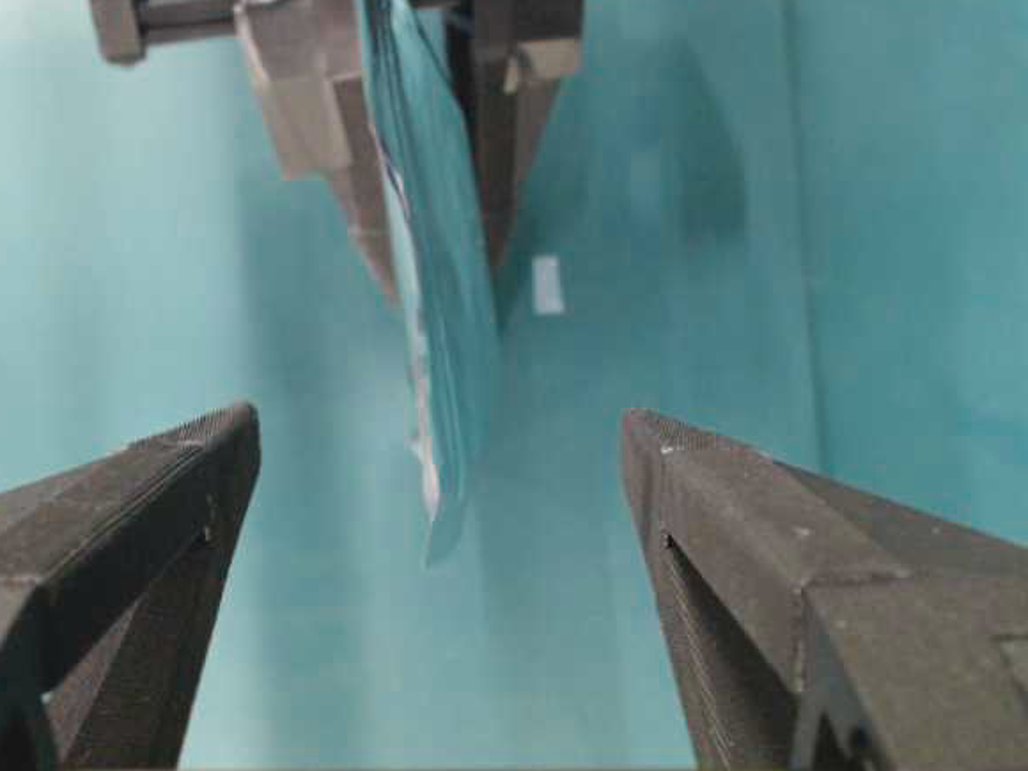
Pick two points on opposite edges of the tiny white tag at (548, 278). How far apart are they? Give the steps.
Actual size: about 1.9 cm
Edge pixels: (548, 256), (548, 314)
Size in pixels = 314 - 256 = 58 px
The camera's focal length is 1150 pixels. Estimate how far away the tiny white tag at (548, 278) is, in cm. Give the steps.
Distance from the camera = focal length * actual size / size in pixels = 1150 * 1.9 / 58 = 37.7 cm
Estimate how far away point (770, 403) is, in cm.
37.4
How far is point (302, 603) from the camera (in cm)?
36.4
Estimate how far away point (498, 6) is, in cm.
26.2
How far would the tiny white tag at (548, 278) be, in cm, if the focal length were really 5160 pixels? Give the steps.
Distance from the camera = focal length * actual size / size in pixels = 5160 * 1.9 / 58 = 169.0 cm
